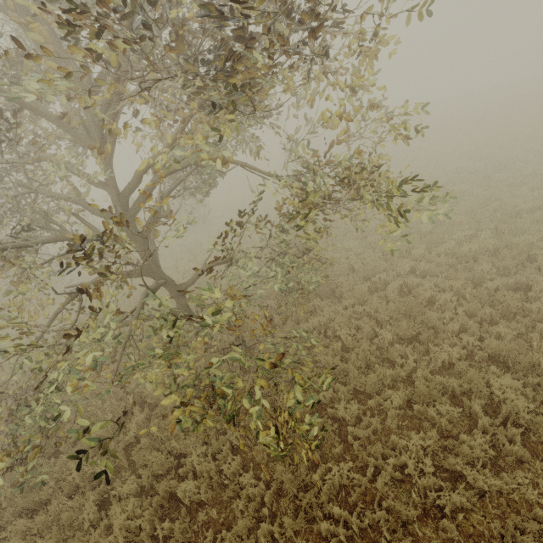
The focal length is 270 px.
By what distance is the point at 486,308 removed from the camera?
23.9 ft

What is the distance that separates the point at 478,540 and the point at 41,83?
27.2ft

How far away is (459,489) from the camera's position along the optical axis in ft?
14.4

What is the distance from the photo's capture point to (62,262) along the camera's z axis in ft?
9.30

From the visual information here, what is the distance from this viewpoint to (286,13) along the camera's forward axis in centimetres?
318

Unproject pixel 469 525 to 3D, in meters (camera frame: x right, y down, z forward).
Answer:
(3.18, 4.08, 4.36)

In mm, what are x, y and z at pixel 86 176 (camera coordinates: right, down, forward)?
(-4075, -2108, 5996)

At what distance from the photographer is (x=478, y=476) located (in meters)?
4.40

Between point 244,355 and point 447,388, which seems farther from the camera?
point 447,388

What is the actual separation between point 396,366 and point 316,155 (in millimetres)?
5380

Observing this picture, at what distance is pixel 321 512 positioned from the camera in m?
4.99

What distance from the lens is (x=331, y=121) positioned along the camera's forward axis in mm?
5258

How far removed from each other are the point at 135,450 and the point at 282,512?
398 centimetres

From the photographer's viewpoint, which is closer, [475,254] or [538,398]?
[538,398]

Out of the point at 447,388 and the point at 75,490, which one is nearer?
the point at 447,388

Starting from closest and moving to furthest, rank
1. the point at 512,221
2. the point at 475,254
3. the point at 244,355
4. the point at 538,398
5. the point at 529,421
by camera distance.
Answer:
1. the point at 244,355
2. the point at 529,421
3. the point at 538,398
4. the point at 475,254
5. the point at 512,221

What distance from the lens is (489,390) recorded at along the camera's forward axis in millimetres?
5492

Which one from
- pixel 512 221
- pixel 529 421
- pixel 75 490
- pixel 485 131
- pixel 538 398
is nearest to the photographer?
pixel 529 421

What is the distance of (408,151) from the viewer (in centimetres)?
2144

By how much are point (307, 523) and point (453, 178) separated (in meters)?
16.2

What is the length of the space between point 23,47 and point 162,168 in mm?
3431

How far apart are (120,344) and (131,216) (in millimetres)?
3518
